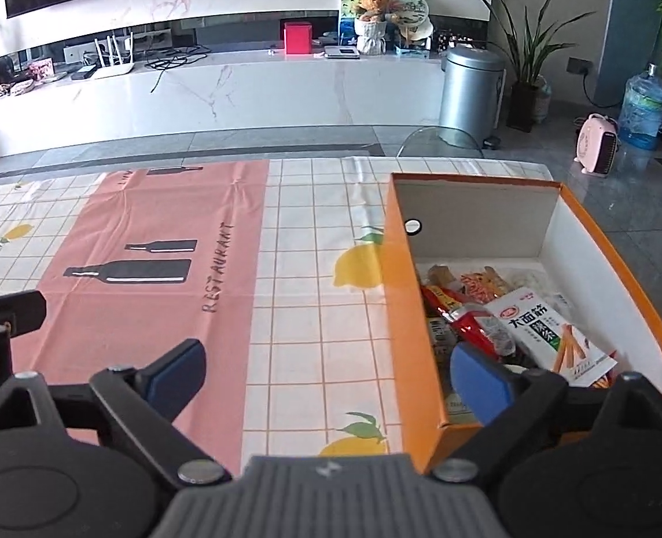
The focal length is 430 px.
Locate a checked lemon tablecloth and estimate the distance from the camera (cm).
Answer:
(312, 259), 51.3 cm

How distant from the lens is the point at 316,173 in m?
0.672

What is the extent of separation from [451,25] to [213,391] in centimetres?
201.2

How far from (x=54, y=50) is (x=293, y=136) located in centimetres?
136.2

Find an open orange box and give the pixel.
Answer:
(411, 317)

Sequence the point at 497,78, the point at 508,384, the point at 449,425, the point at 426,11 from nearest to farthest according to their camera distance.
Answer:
the point at 508,384, the point at 449,425, the point at 497,78, the point at 426,11

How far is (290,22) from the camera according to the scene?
1773mm

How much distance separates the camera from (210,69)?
1.621 meters

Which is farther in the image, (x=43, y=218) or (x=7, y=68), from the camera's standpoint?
(x=7, y=68)

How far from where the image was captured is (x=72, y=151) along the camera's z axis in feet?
5.571

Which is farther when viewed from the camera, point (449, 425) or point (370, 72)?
point (370, 72)

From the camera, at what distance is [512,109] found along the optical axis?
74.45 inches

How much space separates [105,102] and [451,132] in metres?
1.526

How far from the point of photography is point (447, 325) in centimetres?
32.6

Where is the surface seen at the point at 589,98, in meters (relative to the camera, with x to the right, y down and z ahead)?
(1.514, -0.970, 2.052)

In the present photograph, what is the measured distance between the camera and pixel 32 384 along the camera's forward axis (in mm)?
71

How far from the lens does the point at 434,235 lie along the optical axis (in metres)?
0.493

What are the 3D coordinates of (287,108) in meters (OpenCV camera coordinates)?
(-0.186, -0.689, 1.768)

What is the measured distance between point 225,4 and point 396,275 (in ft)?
5.930
